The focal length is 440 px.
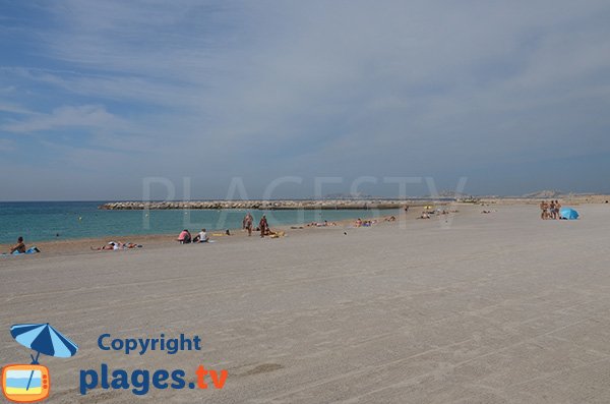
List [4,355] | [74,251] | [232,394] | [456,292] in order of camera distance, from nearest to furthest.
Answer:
[232,394]
[4,355]
[456,292]
[74,251]

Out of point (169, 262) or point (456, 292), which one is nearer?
point (456, 292)

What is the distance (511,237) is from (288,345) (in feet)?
47.9

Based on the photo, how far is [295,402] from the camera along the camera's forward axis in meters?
3.72

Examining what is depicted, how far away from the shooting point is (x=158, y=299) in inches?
295

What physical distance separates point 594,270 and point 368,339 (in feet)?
23.1

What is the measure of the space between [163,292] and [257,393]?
4744 millimetres

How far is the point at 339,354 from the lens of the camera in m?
4.76

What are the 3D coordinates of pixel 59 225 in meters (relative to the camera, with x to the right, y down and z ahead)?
(-25.07, 2.39, 44.78)

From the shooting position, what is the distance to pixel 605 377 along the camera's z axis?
4.14 meters

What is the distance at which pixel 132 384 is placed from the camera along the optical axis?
4145 millimetres

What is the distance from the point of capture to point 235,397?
3.80 m

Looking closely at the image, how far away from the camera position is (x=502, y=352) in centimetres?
478

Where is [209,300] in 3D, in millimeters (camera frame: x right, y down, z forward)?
(-1599, 1659, 7379)

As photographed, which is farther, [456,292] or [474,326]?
[456,292]

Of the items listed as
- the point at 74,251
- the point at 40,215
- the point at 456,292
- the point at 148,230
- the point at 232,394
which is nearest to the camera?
the point at 232,394

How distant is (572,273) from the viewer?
30.3 ft

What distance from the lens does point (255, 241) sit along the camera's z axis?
1956cm

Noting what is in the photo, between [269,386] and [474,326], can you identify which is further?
[474,326]

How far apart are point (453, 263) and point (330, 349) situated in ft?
22.8

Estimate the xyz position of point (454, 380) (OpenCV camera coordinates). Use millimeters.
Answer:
(1399, 1659, 4090)

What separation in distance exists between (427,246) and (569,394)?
36.6 ft

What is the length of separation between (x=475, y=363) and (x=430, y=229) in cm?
2009
